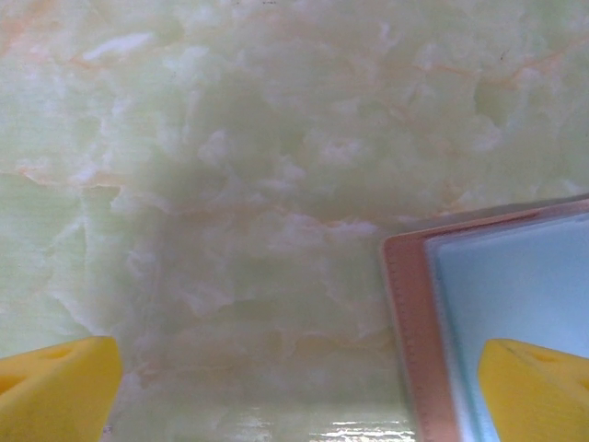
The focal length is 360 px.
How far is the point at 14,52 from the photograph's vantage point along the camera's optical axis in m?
0.15

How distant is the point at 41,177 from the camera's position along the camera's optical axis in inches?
5.80

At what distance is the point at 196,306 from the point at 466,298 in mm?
101

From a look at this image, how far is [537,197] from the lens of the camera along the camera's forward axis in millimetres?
137

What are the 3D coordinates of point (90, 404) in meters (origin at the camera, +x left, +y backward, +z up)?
(0.046, -0.081, -0.042)

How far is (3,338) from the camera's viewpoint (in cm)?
14.0

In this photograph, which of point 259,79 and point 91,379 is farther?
point 259,79

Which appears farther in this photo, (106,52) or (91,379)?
(106,52)

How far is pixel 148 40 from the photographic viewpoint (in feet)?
0.50

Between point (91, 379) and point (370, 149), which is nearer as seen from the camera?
point (91, 379)

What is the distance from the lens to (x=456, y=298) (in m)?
0.13

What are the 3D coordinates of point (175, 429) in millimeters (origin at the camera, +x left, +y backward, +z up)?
(44, -134, -78)

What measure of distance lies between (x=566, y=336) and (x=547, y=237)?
0.118 ft

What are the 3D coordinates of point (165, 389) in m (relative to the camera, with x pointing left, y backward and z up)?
(0.049, -0.135, -0.064)

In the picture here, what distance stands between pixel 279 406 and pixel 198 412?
0.03 meters

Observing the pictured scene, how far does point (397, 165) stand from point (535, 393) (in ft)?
0.29

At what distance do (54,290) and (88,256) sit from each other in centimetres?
1.9

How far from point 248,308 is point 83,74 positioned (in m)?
0.12

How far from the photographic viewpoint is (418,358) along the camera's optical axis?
0.434ft

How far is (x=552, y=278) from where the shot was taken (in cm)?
13.1

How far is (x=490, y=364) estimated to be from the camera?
0.285 ft
